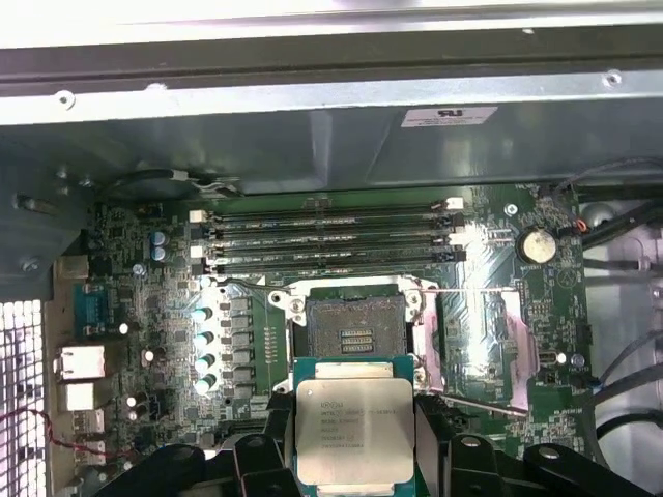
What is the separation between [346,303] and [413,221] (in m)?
0.065

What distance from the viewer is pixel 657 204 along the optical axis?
0.260 m

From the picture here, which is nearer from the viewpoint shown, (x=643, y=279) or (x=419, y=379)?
(x=419, y=379)

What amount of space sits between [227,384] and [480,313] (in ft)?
0.523

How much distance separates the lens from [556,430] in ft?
0.814

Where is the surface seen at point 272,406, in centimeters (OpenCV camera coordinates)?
(-2.0, 5.1, 13.8)

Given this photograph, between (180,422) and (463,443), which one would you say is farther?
(180,422)

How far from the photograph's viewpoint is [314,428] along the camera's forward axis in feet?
0.474

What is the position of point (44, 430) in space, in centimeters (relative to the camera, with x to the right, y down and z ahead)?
(-14.7, 9.0, 20.7)

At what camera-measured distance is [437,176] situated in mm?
235

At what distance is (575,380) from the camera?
24.8 centimetres

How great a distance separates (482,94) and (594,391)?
0.227 m

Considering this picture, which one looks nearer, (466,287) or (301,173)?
(301,173)

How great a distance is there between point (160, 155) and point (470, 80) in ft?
0.396

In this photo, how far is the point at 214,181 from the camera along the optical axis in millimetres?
223

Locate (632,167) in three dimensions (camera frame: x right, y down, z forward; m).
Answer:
(0.174, -0.050, 0.235)

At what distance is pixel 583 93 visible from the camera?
0.104m

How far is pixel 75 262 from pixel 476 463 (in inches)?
8.67

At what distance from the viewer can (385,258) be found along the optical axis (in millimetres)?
249

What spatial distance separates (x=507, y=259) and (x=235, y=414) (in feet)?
0.625

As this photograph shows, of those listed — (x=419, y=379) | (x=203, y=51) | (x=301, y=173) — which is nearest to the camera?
(x=203, y=51)

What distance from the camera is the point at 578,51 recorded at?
0.104 metres

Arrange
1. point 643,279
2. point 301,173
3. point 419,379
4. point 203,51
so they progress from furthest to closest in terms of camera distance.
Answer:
point 643,279 → point 419,379 → point 301,173 → point 203,51
